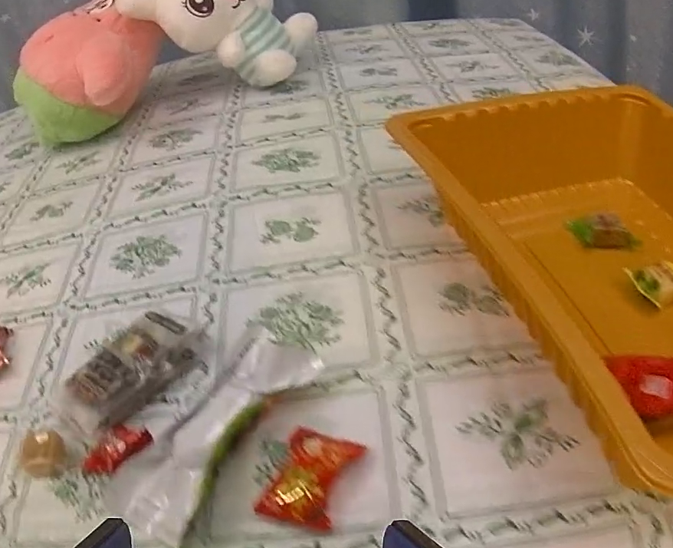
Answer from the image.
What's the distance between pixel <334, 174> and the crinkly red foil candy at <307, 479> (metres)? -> 0.253
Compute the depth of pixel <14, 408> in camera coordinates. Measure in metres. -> 0.288
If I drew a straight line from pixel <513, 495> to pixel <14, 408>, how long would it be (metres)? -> 0.272
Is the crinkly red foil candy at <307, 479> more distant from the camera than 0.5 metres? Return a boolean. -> false
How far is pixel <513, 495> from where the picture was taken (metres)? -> 0.221
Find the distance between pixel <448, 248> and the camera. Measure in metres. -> 0.346
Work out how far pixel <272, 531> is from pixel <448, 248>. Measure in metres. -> 0.200
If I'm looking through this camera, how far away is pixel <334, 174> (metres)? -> 0.421
